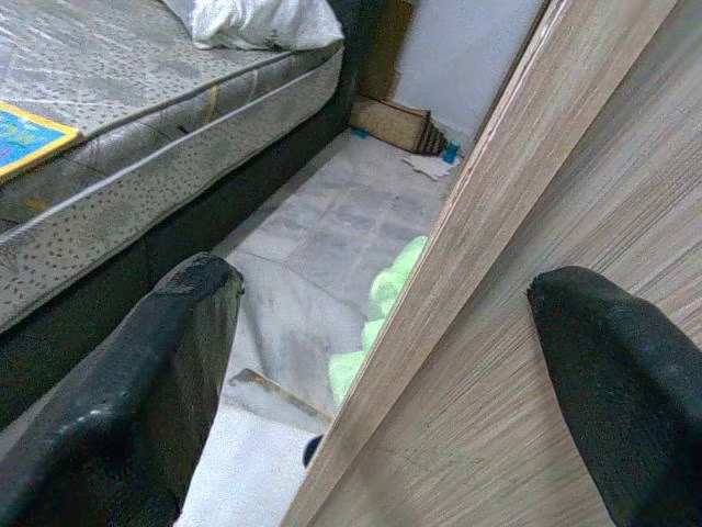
The nearer to the camera, of point (153, 336) and the wooden wardrobe panel at (523, 282), is point (153, 336).
Looking at point (595, 220) and point (241, 141), what sits nearer the lens is point (595, 220).
distance from point (301, 381) to the wooden wardrobe panel at (523, 282) is roughly 0.855 metres
The camera sees point (306, 268) at a depth of 1.127 metres.
Point (301, 381) is at a depth of 0.911 metres.
